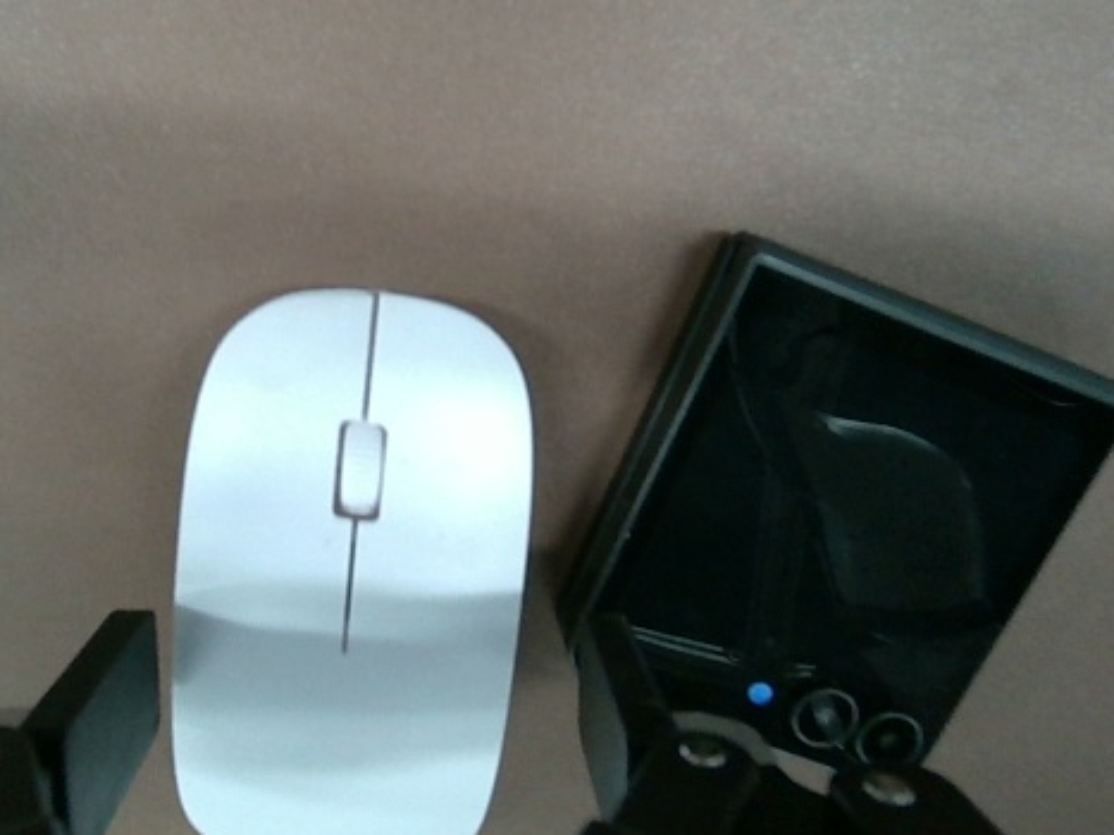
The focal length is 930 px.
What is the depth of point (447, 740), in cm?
15.1
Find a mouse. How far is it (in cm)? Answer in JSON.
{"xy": [356, 502], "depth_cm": 14.3}
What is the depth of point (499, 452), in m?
0.14
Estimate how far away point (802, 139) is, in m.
0.15
